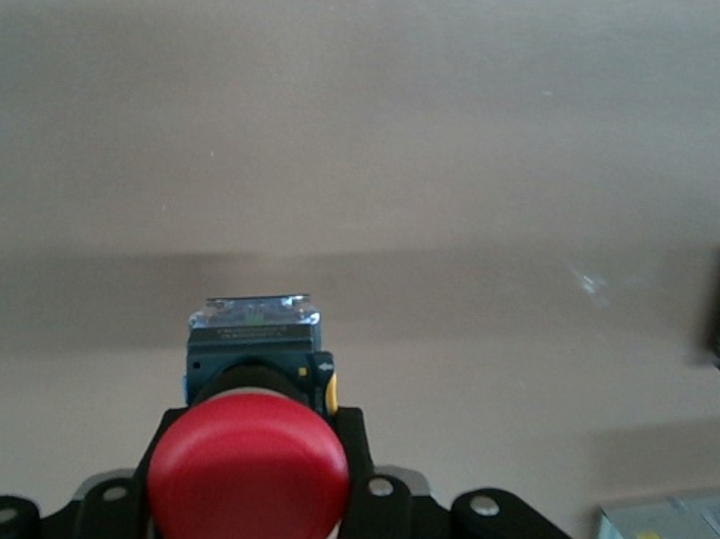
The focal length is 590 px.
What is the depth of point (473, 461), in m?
0.283
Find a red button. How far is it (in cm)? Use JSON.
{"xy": [246, 478], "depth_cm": 10.5}
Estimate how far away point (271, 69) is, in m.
0.204
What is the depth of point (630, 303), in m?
0.259
